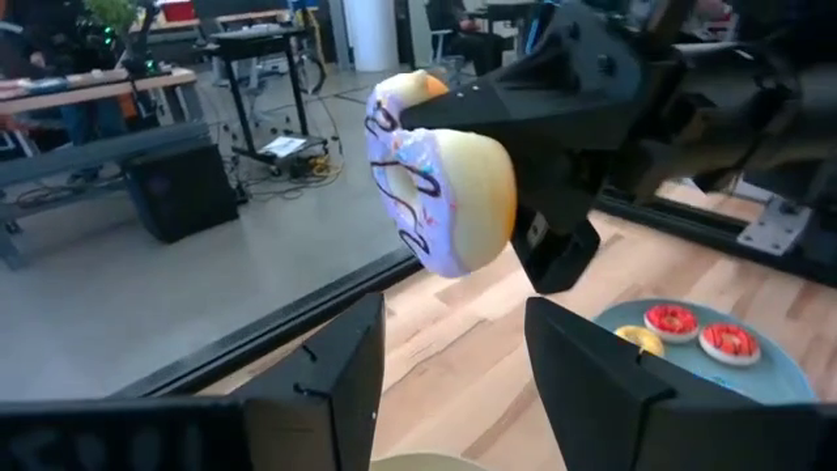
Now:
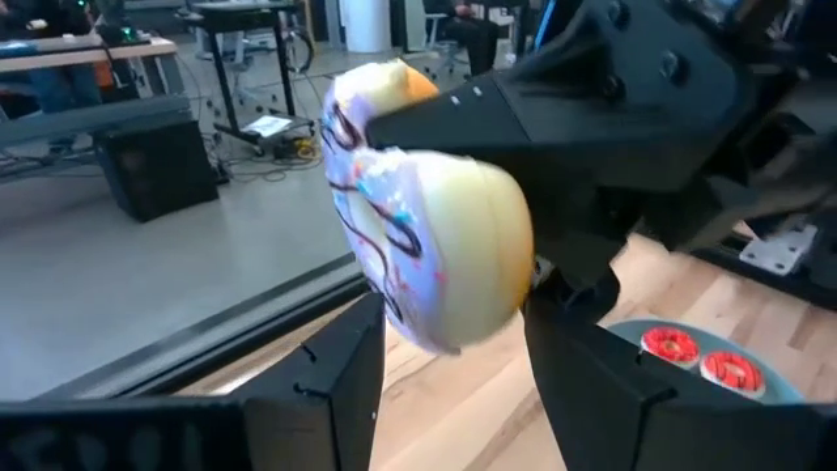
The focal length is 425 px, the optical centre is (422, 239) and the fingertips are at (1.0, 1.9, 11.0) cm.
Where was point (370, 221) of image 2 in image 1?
[403, 186]
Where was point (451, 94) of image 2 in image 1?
[458, 91]
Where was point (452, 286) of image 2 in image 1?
[461, 212]
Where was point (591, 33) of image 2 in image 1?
[557, 44]
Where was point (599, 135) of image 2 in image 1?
[558, 111]
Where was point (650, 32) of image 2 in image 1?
[591, 41]
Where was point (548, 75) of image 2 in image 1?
[525, 74]
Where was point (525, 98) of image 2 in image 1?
[508, 91]
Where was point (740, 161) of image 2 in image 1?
[663, 127]
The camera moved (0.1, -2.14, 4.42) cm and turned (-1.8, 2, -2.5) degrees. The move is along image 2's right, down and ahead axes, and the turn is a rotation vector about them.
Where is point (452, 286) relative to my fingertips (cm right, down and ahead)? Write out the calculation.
In image 1: (461, 212)
Lens distortion: small
Corrected for the turn = (461, 212) rotated by (1.8, -2, 2.5) degrees = (448, 200)
Disparity in y = 200 - 286 = -86 px
Pixels from centre = 200 - 239 = -39 px
Depth = (focal length × move down - pixels from centre × move ahead) / disparity = (425 × (-2.14) - (-39) × 4.42) / (-86) = (-909.5 - (-172.38)) / (-86) = -737.12 / (-86) = 8.6 cm
Right of the camera = (x - centre x) × depth / focal length = (452 - 422) × 8.6 / 425 = 0.6 cm
Down from the camera = (y - centre y) × depth / focal length = (286 - 239) × 8.6 / 425 = 1.0 cm
From the fingertips = (right, down, depth) - fingertips = (0.6, 1.0, 8.6) - (1.0, 1.9, 11.0) = (-0.4, -0.9, -2.4) cm
If I closed now, would that point be between the fingertips? maybe
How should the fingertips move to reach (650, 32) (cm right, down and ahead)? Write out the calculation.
In image 1: (591, 41)
Lens distortion: small
Corrected for the turn = (591, 41) rotated by (1.8, -2, 2.5) degrees = (585, 35)
Disparity in x = 585 - 650 = -65 px
Pixels from centre = 585 - 422 = 163 px
Depth = (focal length × move right - pixels from centre × move ahead) / disparity = (425 × 0.1 - 163 × 4.42) / (-65) = (42.5 - 720.46) / (-65) = -677.96 / (-65) = 10.4 cm
Right of the camera = (x - centre x) × depth / focal length = (650 - 422) × 10.4 / 425 = 5.6 cm
Down from the camera = (y - centre y) × depth / focal length = (32 - 239) × 10.4 / 425 = -5.1 cm
From the fingertips = (right, down, depth) - fingertips = (5.6, -5.1, 10.4) - (1.0, 1.9, 11.0) = (4.6, -7.0, -0.6) cm
If I closed now, would that point be between the fingertips? no
